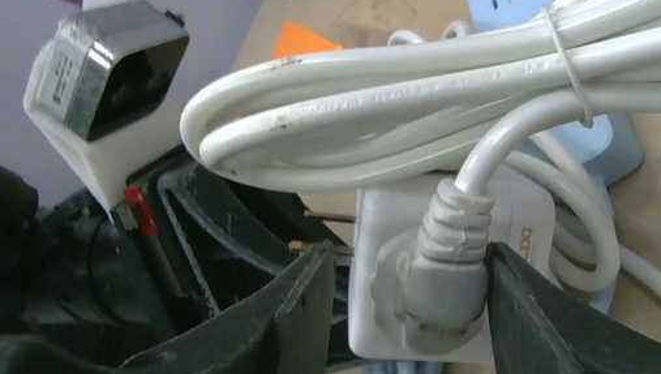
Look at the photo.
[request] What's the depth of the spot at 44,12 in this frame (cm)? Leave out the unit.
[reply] 63.0
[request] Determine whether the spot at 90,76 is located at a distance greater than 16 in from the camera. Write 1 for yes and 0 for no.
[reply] 0
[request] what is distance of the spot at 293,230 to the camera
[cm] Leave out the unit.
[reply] 24.5
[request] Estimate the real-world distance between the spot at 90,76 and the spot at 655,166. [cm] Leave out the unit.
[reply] 20.4
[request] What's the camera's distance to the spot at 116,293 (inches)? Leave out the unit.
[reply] 9.8
